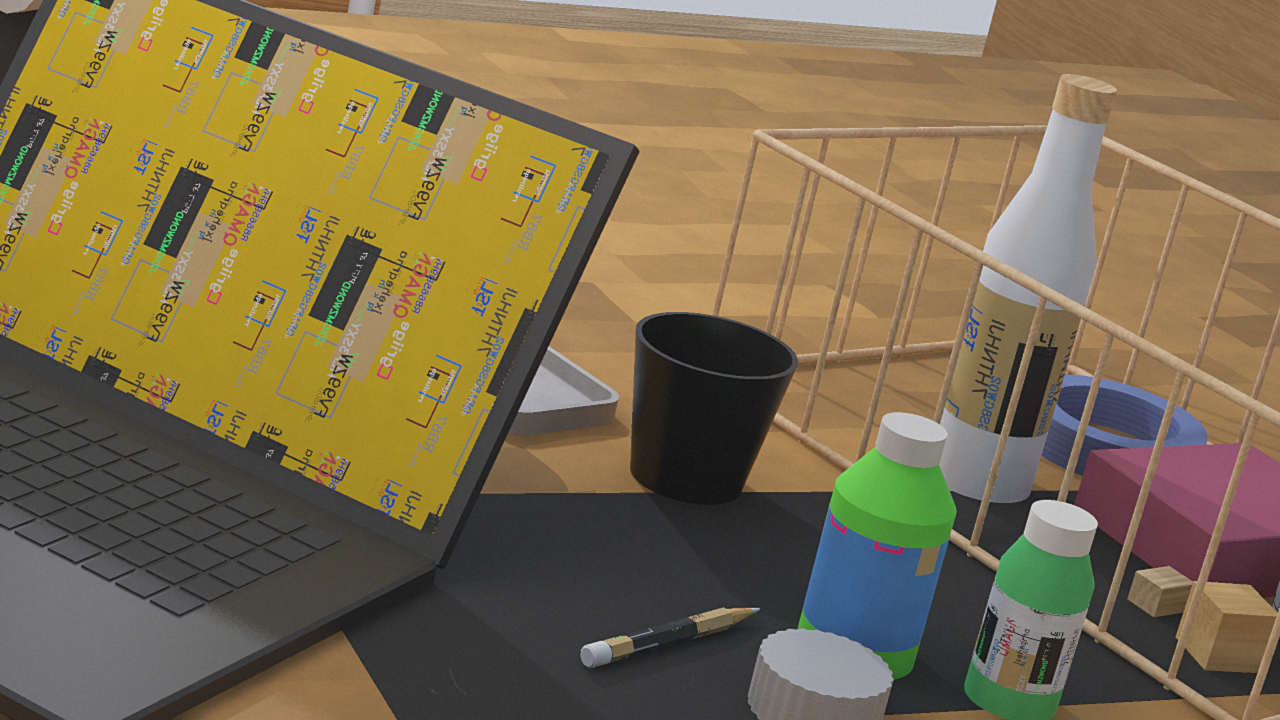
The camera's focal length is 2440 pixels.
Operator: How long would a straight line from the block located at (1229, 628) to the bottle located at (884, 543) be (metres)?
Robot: It's about 0.21 metres.
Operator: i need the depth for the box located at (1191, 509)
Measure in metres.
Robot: It's 1.28 metres away.
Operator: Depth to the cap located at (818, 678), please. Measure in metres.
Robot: Roughly 1.05 metres.
